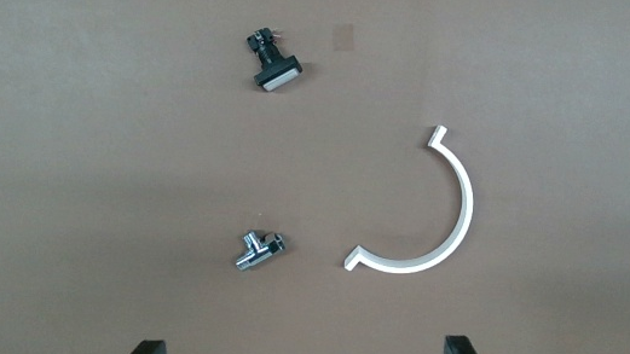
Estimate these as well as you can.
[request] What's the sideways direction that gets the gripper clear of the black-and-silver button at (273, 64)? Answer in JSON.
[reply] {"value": "right"}
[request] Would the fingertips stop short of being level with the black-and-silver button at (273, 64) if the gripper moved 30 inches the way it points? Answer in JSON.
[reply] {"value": false}
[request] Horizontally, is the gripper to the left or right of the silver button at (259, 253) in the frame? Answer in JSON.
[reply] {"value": "right"}
